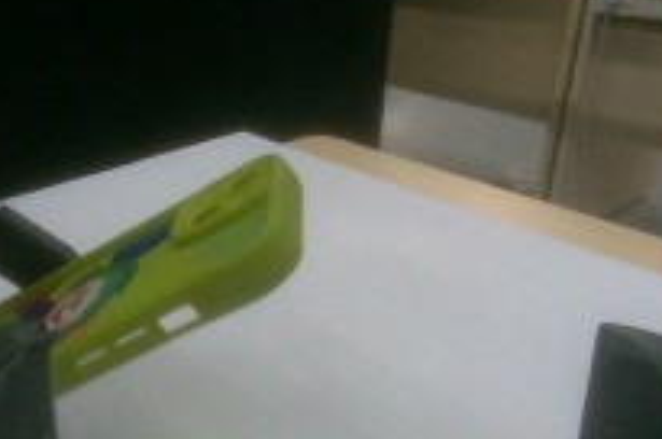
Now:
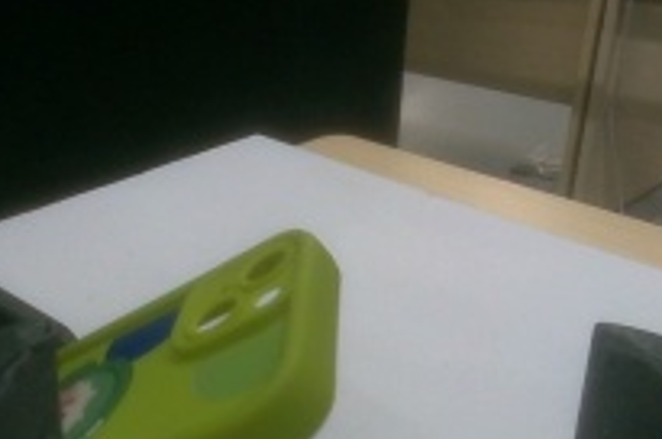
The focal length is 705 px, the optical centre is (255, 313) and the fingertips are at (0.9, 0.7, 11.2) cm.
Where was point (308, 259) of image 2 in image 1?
[278, 173]
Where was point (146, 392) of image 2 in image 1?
[152, 271]
